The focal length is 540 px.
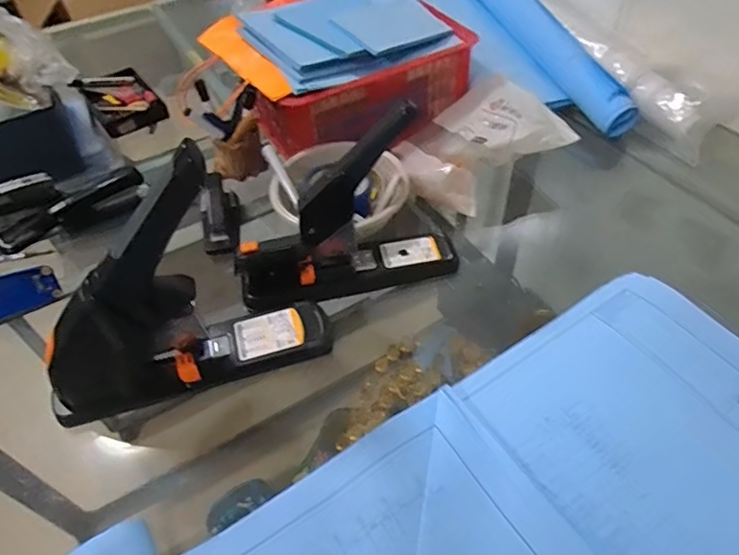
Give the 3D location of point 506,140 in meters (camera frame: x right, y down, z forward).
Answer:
(0.205, -0.205, 0.807)

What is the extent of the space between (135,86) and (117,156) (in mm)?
207

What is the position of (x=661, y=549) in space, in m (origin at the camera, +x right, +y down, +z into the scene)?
(0.259, 0.241, 0.478)

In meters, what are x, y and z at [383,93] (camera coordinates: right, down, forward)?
(0.023, -0.298, 0.874)

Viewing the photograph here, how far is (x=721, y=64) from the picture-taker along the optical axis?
890 mm

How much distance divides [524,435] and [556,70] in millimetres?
732

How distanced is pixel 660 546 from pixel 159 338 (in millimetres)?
541

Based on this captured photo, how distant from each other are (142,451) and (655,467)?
1.405 meters

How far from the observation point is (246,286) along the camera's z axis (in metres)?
0.740

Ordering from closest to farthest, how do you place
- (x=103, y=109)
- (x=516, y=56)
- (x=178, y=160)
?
1. (x=178, y=160)
2. (x=516, y=56)
3. (x=103, y=109)

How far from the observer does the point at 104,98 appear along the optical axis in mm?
1247

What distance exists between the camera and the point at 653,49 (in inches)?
38.37

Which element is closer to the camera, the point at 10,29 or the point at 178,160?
the point at 178,160

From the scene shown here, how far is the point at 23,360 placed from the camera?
1.254 meters

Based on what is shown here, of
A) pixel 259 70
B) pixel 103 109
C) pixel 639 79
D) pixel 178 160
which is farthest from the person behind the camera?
pixel 103 109

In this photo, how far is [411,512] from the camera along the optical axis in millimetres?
509

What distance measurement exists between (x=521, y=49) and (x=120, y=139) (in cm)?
85.5

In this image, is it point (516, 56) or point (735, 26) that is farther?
point (516, 56)

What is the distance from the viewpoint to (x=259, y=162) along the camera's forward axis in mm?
910

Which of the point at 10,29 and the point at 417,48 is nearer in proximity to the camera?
the point at 417,48

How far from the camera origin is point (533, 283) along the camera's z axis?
152.6 cm

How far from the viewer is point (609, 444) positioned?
1.782 ft

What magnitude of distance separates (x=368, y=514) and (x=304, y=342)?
22.1 cm
